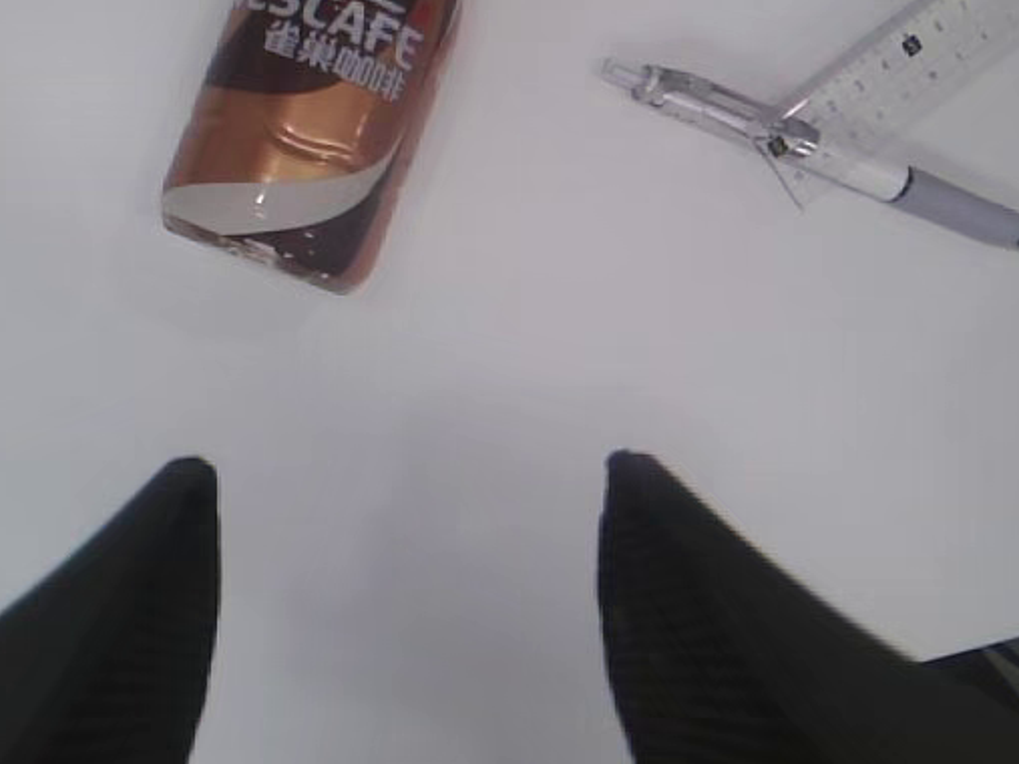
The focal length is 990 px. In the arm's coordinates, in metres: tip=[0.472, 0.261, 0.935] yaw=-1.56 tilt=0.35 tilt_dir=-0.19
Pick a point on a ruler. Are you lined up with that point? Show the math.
Ruler: at (975, 17)
Spot straight below the gripper: (359, 360)
Gap right in the picture ~ 0.180 m
Gap up in the picture ~ 0.104 m
Picture right, in the arm's axes = (cos(yaw), sin(yaw)) = (cos(-1.56), sin(-1.56)) = (0.011, -1.000)
Picture up, in the arm's axes = (-sin(yaw), cos(yaw)) = (1.000, 0.011)
Move = gap right * picture right + gap up * picture up = 0.180 * (0.011, -1.000) + 0.104 * (1.000, 0.011) = (0.106, -0.179) m
Target = tip + move = (0.472, 0.261) + (0.106, -0.179) = (0.578, 0.082) m
Length of the move = sqrt(0.106**2 + (-0.179)**2) = 0.208 m
Lined up (within 0.02 m)? 0.208 >= 0.02, so no
